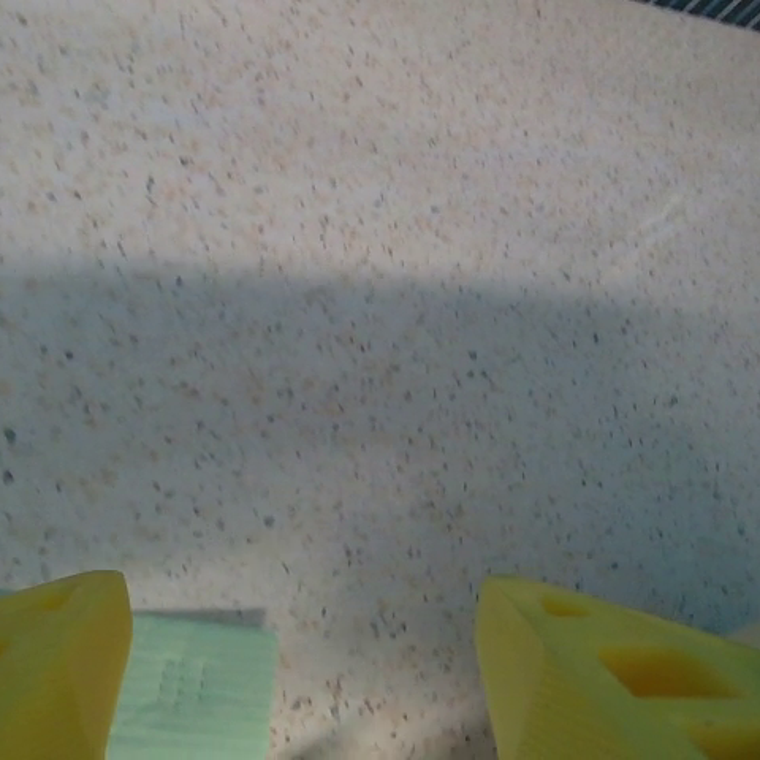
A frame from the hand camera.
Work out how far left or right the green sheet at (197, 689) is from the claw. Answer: Left by 2.8 cm.
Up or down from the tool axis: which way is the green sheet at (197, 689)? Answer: Down.
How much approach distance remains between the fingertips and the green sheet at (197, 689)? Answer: Approx. 4.2 cm.
